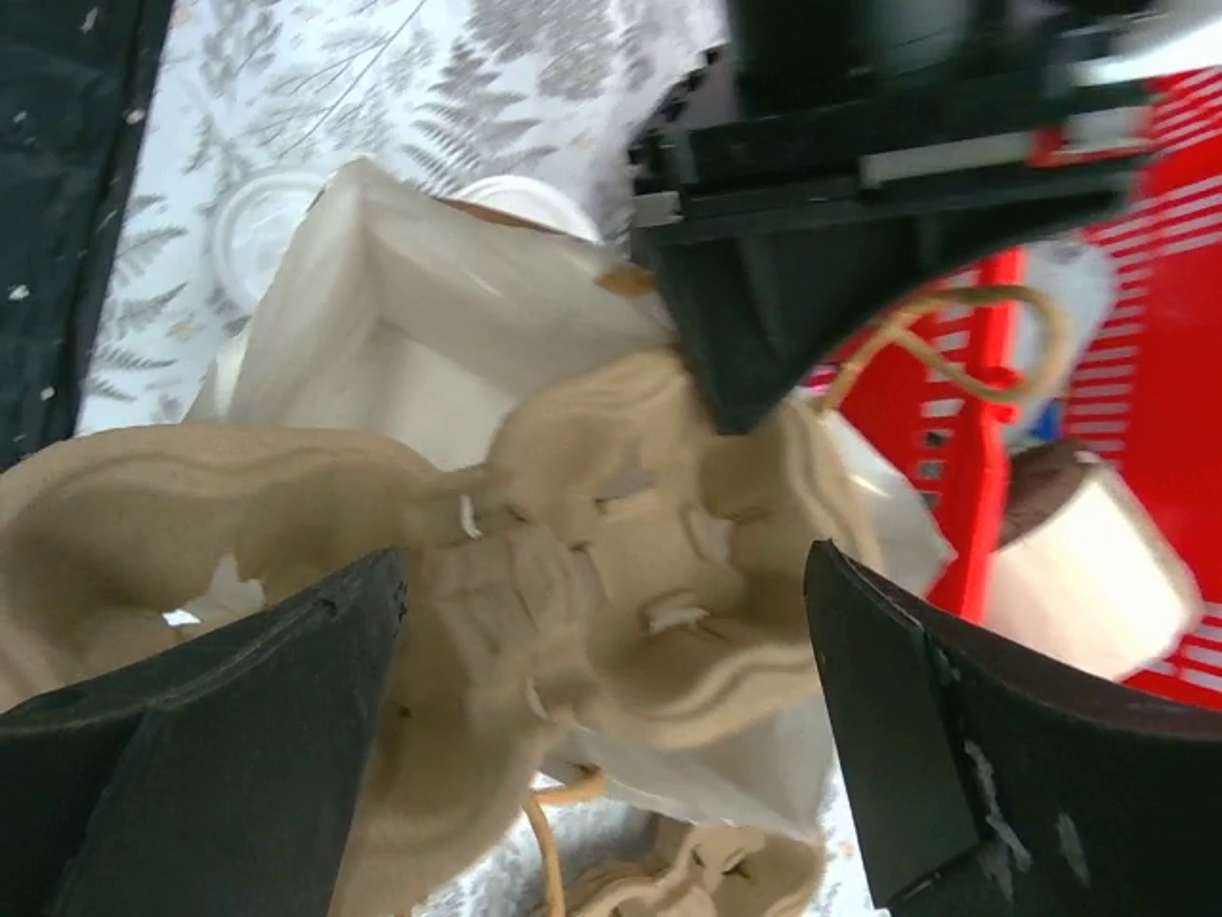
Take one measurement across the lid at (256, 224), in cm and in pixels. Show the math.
True size ≈ 7.9 cm
Endpoints: (222, 287), (287, 168)
Size in the image = √((287 − 222)² + (287 − 168)²) = 136 px
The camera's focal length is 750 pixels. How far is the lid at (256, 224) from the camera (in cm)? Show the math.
Distance from the camera = focal length × true size ÷ size in the image = 750 × 7.9 ÷ 136 = 43.6 cm
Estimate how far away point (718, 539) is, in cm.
24.0
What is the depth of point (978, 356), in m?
0.327
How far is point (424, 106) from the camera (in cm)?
46.0
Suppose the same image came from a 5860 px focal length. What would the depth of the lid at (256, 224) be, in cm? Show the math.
Distance from the camera = focal length × true size ÷ size in the image = 5860 × 7.9 ÷ 136 = 340.4 cm
